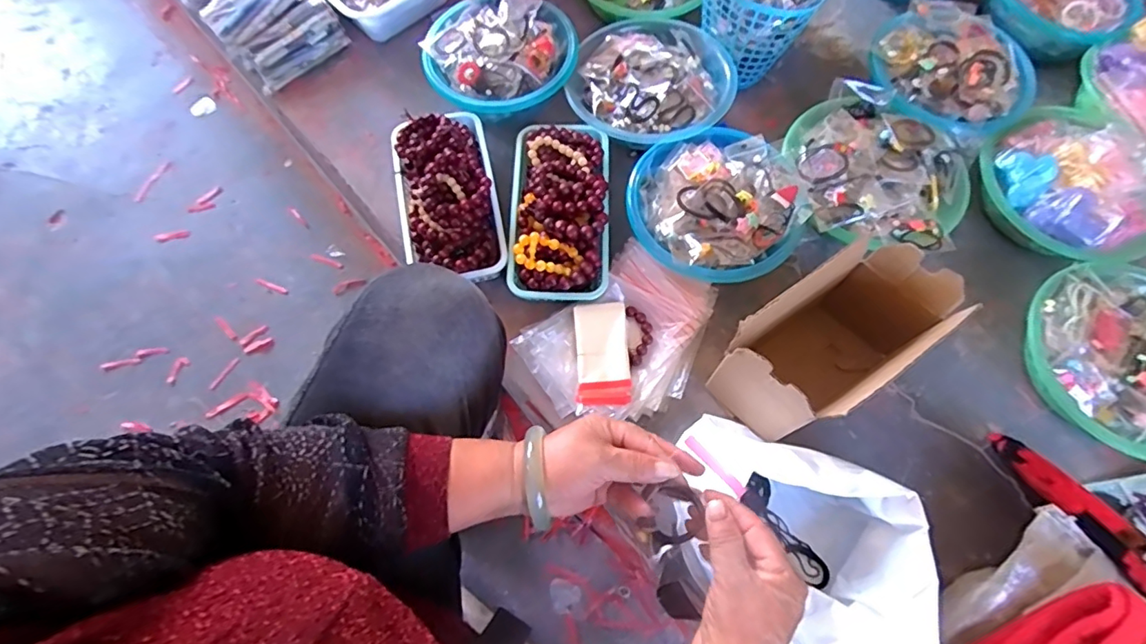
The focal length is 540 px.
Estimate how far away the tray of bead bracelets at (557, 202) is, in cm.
71.1
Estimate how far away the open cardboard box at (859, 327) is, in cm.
60.3
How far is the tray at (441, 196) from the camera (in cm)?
71.4
